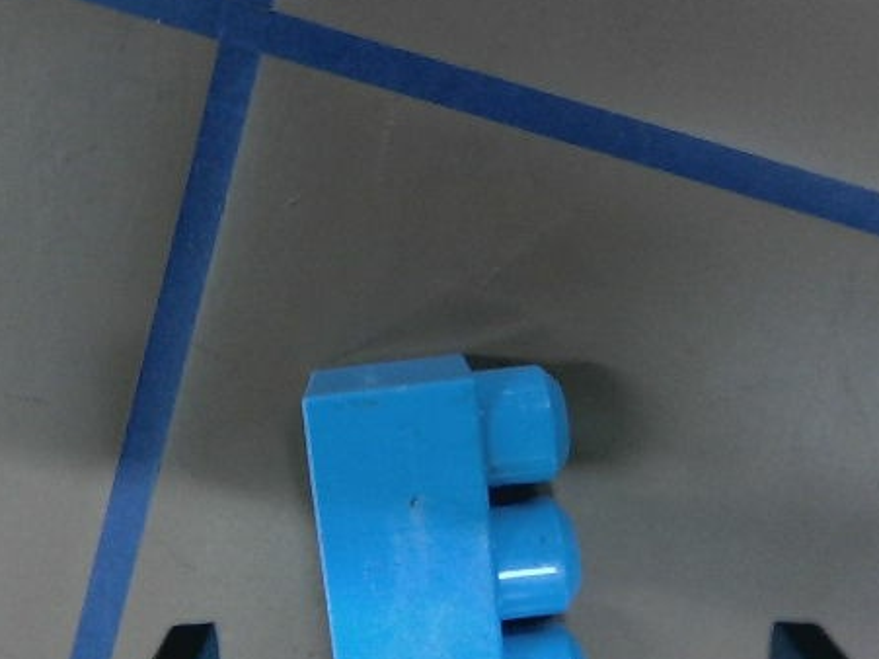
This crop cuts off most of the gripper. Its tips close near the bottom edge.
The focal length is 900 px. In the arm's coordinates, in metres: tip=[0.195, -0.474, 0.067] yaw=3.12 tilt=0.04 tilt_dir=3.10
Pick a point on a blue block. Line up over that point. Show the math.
Blue block: at (425, 587)
Where the gripper would land: (481, 562)
Error right in the image ≈ -0.013 m
Error up in the image ≈ -0.005 m
Image right, in the arm's axes = (cos(yaw), sin(yaw)) = (cos(3.12), sin(3.12)) = (-1.000, 0.022)
Image up, in the arm's axes = (-sin(yaw), cos(yaw)) = (-0.022, -1.000)
Move = error right * image right + error up * image up = -0.013 * (-1.000, 0.022) + (-0.005) * (-0.022, -1.000) = (0.013, 0.005) m
Goal = tip + move = (0.195, -0.474) + (0.013, 0.005) = (0.208, -0.469) m
Length of the move = sqrt(0.013^2 + 0.005^2) = 0.014 m
Lined up to begin with (within 0.02 m)? 0.014 < 0.02, so yes
